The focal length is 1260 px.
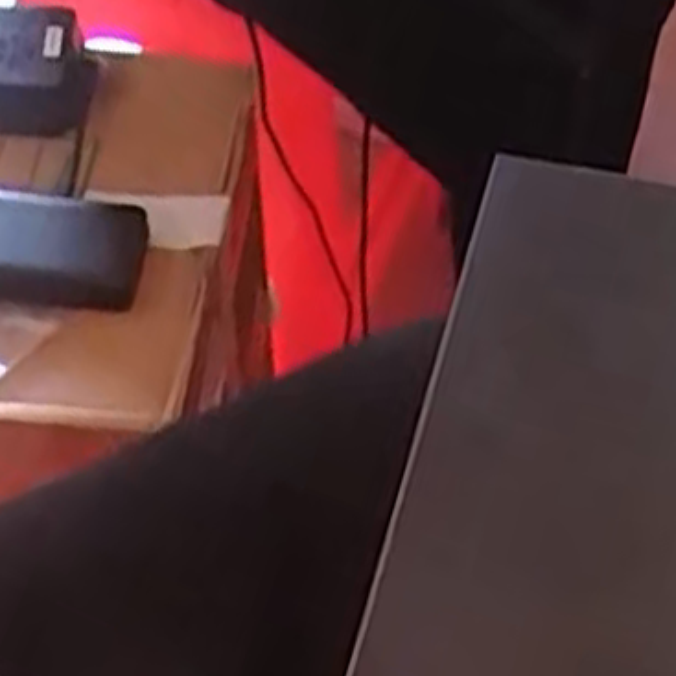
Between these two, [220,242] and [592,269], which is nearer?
[592,269]

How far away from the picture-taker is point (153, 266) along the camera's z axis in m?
0.78

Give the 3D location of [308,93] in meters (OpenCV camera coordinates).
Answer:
(-0.021, -0.183, 0.972)

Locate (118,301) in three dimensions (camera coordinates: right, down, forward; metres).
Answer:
(-0.132, -0.022, 0.780)

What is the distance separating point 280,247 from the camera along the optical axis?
1060 millimetres

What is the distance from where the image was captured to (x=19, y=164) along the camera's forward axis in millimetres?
864

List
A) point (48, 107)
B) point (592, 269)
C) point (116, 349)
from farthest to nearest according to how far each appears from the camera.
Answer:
point (48, 107) > point (116, 349) > point (592, 269)

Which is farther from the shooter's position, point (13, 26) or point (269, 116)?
point (269, 116)

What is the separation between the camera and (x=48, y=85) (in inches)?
32.88

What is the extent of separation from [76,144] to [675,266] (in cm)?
52.7

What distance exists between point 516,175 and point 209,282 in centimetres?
37.8

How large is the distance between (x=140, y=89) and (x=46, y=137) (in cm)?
7.5

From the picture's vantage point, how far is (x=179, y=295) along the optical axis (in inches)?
30.92

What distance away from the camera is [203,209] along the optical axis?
2.590ft

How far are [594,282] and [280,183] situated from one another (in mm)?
639

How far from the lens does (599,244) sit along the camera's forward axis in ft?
1.39

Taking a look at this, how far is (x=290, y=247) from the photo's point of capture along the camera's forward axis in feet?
3.49

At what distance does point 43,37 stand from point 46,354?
0.713 feet

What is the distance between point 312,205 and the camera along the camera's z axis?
41.18 inches

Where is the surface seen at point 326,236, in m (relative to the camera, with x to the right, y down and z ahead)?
(-0.008, -0.084, 1.065)

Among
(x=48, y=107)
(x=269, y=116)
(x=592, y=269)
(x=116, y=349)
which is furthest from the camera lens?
(x=269, y=116)

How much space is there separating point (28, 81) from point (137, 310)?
17.3 cm
